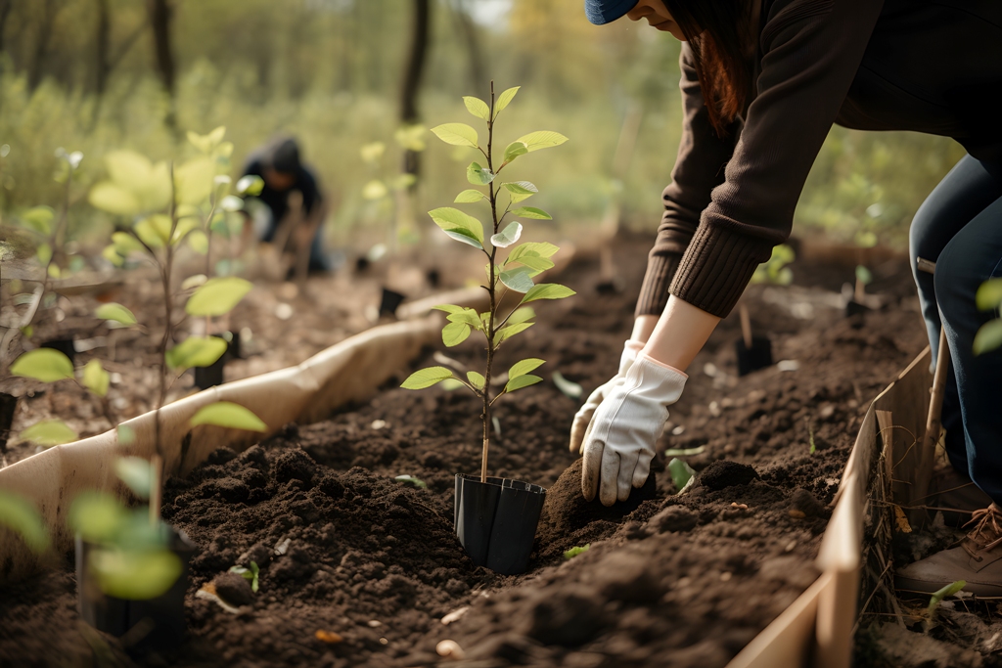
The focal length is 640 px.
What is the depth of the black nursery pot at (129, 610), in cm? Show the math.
Edges: (76, 587), (187, 587)
Real size ≈ 15.7 cm
Apparent size = 187 − 76 = 111 px
Distance = focal length × real size ÷ apparent size = 640 × 15.7 ÷ 111 = 90.5 cm
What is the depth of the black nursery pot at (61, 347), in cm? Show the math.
Edges: (42, 343), (74, 359)
Real size ≈ 11.3 cm
Apparent size = √((74 − 42)² + (359 − 343)²) = 36 px
Distance = focal length × real size ÷ apparent size = 640 × 11.3 ÷ 36 = 200.9 cm
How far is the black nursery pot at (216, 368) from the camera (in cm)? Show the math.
Edges: (239, 335), (194, 385)
Real size ≈ 21.5 cm
Apparent size = √((239 − 194)² + (385 − 335)²) = 67 px
Distance = focal length × real size ÷ apparent size = 640 × 21.5 ÷ 67 = 205.4 cm
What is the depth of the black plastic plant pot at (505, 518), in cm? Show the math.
Edges: (499, 477), (499, 573)
Real size ≈ 18.5 cm
Apparent size = 573 − 477 = 96 px
Distance = focal length × real size ÷ apparent size = 640 × 18.5 ÷ 96 = 123.3 cm
